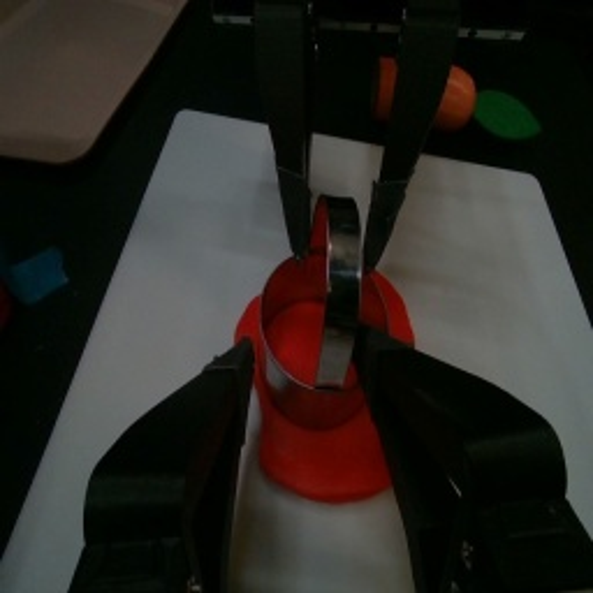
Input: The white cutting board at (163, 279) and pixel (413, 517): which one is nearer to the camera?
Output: Closer: pixel (413, 517)
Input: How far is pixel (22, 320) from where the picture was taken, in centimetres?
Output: 16.2 centimetres.
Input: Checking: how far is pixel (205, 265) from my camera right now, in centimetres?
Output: I'd say 18.6 centimetres.
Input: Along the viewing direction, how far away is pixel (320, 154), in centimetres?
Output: Roughly 23.5 centimetres.
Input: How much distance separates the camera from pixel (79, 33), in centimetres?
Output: Approximately 26.4 centimetres.
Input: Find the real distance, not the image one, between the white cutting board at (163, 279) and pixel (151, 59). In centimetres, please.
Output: Close to 15.3 centimetres.
